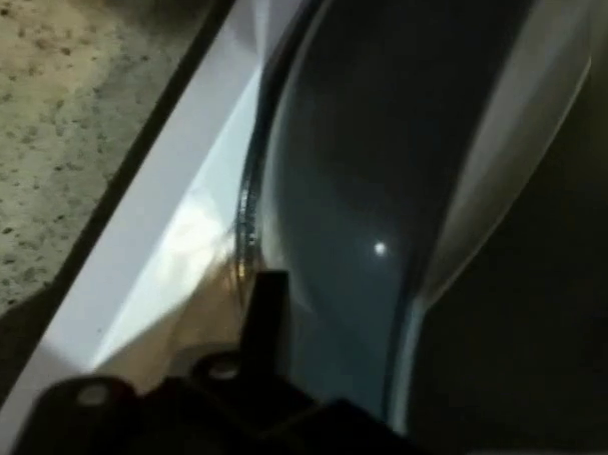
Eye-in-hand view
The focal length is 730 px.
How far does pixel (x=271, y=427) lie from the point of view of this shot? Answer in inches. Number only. 3.8
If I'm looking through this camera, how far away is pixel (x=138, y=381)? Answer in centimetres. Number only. 28.9
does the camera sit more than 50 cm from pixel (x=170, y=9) no
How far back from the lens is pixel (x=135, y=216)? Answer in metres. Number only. 0.275
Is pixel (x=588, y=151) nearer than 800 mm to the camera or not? yes
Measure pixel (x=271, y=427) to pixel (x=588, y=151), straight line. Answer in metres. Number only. 0.332
